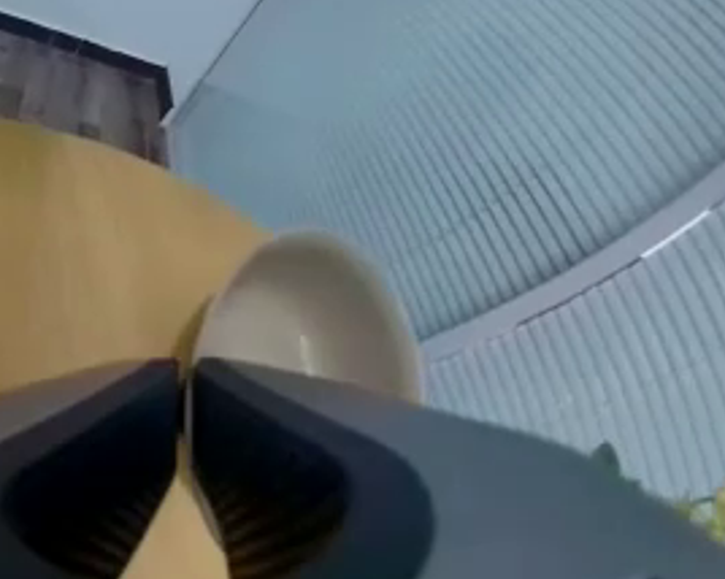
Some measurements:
- How far away does the surface at (409, 244) sit from the point where this was shot? Answer in a sentence.
- Along the camera's viewing axis, the surface at (409, 244) is 31 inches out.
- Okay, the surface at (266, 55) versus the surface at (469, 93): which one's closer to the camera? Answer in a sentence.
- In this photo, of the surface at (266, 55) and the surface at (469, 93), the one closer to the camera is the surface at (469, 93).
- whether the surface at (20, 90) is farther from the viewer than the surface at (133, 288)
Answer yes or no.
- yes
